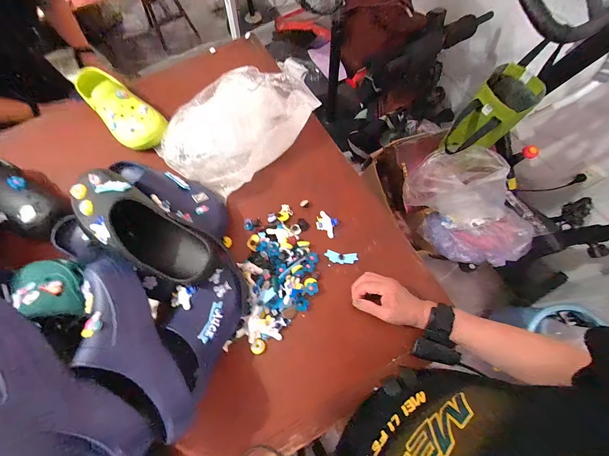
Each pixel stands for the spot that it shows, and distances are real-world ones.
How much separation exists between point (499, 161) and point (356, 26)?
0.831 meters

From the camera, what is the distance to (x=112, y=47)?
1.971 m

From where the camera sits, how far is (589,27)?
0.663 metres

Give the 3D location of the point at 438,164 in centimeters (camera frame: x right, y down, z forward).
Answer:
(38.8, -18.4, 78.0)

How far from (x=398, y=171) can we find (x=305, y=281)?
1.938 feet

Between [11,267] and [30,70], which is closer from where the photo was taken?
[11,267]

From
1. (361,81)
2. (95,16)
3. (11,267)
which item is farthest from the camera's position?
(95,16)

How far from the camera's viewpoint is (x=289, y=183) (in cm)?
62.1

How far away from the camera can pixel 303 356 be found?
1.569 feet

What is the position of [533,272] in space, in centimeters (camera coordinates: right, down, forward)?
(96.9, 18.8, 114.4)

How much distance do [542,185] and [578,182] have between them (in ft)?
0.392

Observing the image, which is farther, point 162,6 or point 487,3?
point 162,6

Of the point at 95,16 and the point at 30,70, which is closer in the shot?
the point at 30,70

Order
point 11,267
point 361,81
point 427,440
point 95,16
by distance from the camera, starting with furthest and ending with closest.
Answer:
point 95,16, point 361,81, point 11,267, point 427,440

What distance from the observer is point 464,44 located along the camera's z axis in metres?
1.126

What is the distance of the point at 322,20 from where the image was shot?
1.430m

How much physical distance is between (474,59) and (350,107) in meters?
0.565

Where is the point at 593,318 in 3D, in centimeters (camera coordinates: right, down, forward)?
(91.4, 28.7, 85.4)

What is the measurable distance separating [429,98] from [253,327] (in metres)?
1.063

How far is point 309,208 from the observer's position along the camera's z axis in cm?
58.1

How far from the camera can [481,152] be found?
67.0 cm

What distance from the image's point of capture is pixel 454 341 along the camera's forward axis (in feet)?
1.408

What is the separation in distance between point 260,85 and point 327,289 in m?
0.432
